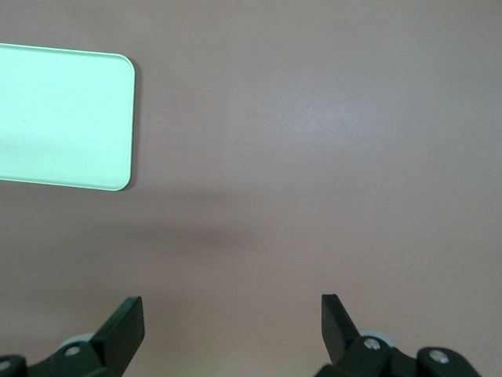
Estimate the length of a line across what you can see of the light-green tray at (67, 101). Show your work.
Real span ≈ 26.6 cm
Opposite edges: (58, 184), (70, 50)
Apparent span = √((70 − 58)² + (184 − 50)²) = 135 px
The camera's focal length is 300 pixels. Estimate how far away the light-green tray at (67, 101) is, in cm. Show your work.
Depth = focal length × real span / apparent span = 300 × 26.6 / 135 = 59.1 cm
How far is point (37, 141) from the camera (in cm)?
60.8
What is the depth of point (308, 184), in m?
0.606
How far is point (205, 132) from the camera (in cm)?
60.1
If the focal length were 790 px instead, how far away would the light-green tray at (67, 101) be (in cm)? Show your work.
Depth = focal length × real span / apparent span = 790 × 26.6 / 135 = 155.7 cm
